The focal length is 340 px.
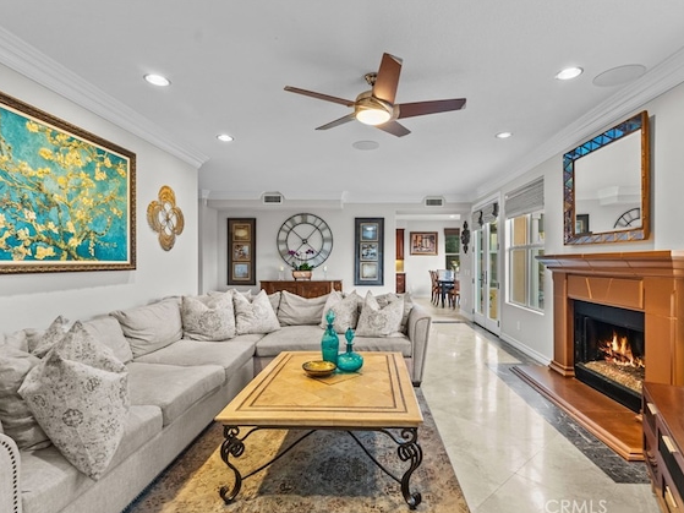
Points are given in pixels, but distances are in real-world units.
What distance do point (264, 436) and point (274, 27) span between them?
2577 mm

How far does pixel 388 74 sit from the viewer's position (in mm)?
1880

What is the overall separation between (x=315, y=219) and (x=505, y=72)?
16.5 ft

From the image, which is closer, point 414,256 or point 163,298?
point 163,298

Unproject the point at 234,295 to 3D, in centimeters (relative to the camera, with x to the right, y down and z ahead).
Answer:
(-117, 43, 378)

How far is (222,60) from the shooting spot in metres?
2.23

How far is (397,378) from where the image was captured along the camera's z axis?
2161 mm

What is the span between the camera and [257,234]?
7.12 m

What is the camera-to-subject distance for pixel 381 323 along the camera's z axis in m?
3.40

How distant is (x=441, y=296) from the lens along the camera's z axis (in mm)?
9169

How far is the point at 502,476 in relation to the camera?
6.27 feet

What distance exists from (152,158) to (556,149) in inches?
168

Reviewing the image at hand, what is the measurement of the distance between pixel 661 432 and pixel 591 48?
83.5 inches

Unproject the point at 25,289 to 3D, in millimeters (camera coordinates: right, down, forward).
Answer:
(-2035, 213, 2298)

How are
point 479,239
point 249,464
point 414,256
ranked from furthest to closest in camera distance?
point 414,256, point 479,239, point 249,464

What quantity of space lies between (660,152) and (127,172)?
4319 mm

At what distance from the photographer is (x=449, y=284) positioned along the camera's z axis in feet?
28.9

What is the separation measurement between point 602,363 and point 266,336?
3261 mm

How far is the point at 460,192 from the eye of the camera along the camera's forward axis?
21.2 feet

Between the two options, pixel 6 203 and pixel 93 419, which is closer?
pixel 93 419

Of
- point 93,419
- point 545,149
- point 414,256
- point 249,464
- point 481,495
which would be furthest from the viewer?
point 414,256

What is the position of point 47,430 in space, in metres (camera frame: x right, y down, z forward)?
(-1.20, 0.71, 1.45)
